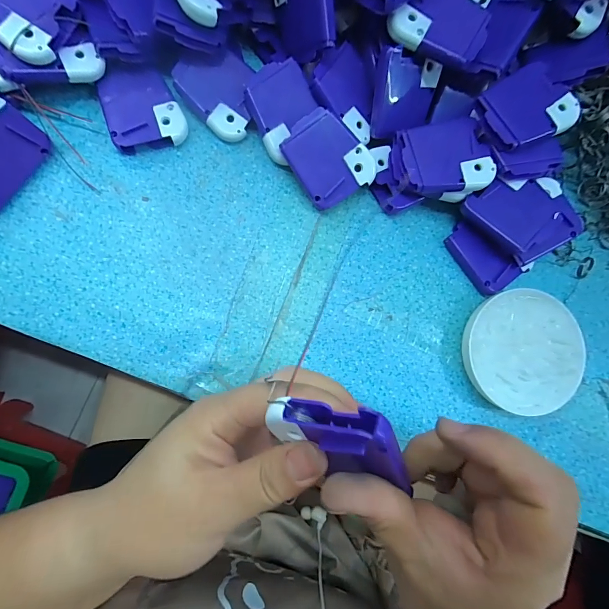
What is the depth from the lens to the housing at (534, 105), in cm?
24.3
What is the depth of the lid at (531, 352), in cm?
26.5
